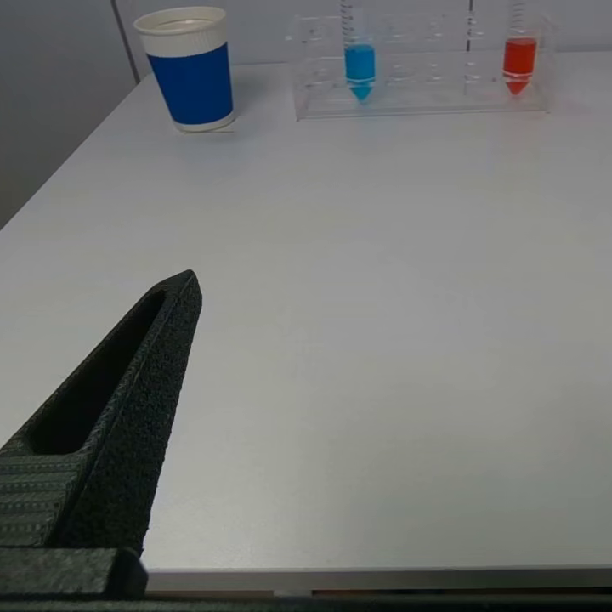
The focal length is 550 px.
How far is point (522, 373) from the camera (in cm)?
27.9
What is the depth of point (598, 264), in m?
0.343
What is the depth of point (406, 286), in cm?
33.5
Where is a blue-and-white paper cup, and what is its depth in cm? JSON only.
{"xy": [183, 32], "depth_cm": 45.7}
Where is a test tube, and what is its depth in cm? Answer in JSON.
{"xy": [360, 65], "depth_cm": 50.9}
